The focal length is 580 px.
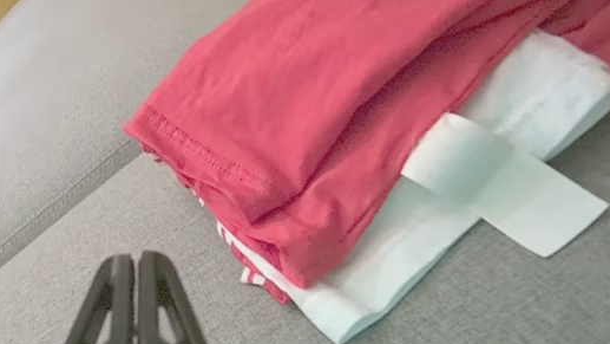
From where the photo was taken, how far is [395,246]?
0.720 feet

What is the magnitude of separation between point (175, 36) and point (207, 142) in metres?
0.450

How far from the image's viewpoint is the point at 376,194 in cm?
22.3

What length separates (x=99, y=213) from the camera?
1.242 feet

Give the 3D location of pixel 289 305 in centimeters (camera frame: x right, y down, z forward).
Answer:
(-0.6, 5.1, 22.6)

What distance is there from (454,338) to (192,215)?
6.15 inches

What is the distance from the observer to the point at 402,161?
0.223 m

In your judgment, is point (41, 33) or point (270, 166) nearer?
point (270, 166)

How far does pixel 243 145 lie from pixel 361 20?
65mm

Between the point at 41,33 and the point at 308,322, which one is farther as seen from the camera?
the point at 41,33

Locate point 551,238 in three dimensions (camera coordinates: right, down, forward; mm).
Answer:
(74, 21, 208)

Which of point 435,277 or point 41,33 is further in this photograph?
point 41,33

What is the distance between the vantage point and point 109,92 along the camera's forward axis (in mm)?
639

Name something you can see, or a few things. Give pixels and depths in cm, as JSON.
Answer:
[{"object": "garment", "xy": [411, 60], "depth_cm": 23.7}]

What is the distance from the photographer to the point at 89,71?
0.723 metres

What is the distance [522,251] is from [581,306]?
2.6 centimetres

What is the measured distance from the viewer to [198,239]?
11.29 inches

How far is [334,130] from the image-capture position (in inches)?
9.15
